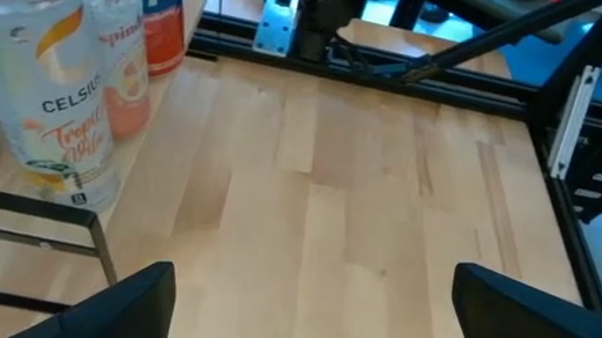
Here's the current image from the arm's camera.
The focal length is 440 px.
(1) Tell me whether the red can is above or below the gripper axis in the wrist view, and how far. (in centimetres)
Solution: up 8.0cm
(2) After going 10cm forward, am I still short of the red can? Return a boolean.
Solution: true
(3) How much lateral travel brings the tool tip in line with the red can? (in centimetres)
Solution: left 9.6cm
